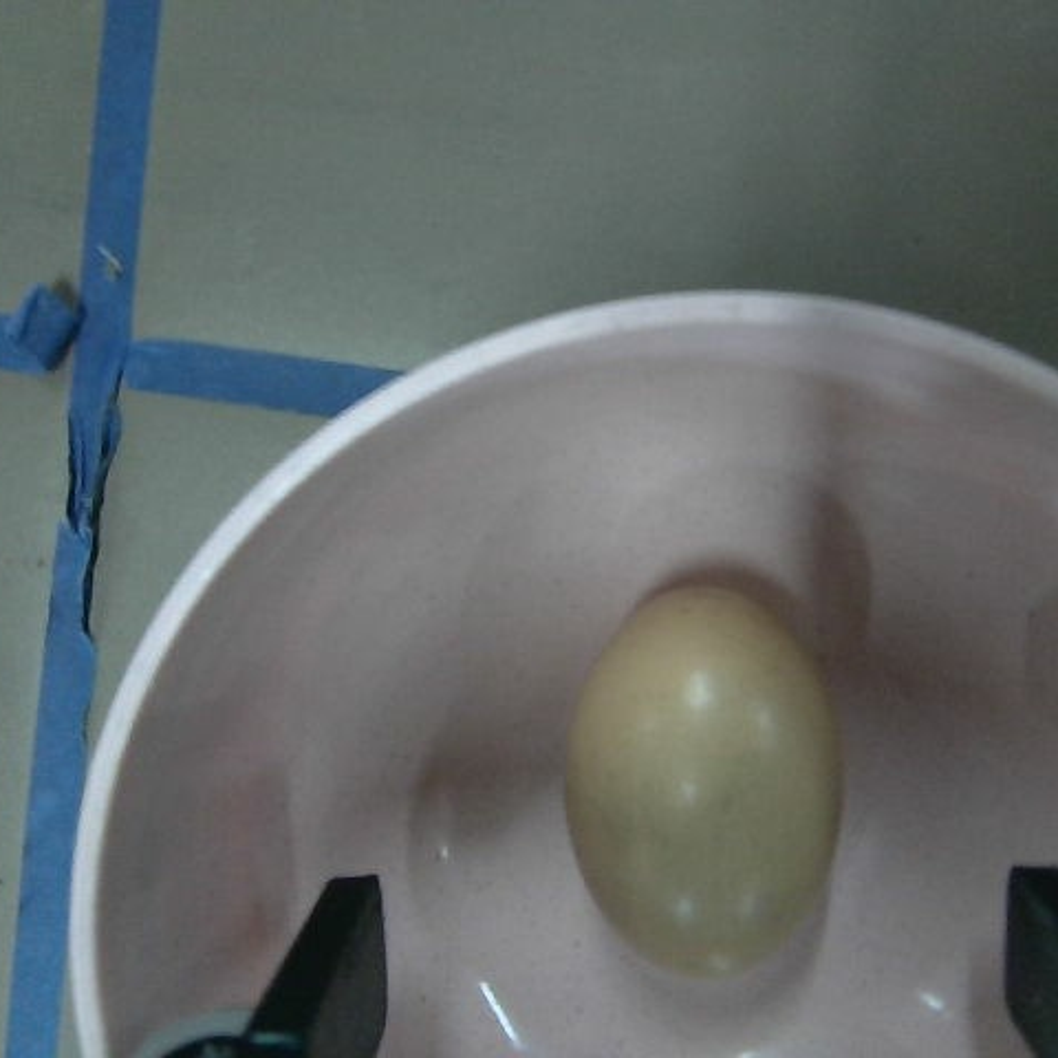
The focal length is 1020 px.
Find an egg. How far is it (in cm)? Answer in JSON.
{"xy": [702, 739], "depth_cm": 14.8}
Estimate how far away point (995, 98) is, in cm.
17.2
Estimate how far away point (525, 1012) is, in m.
0.176
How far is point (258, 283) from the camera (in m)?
0.179
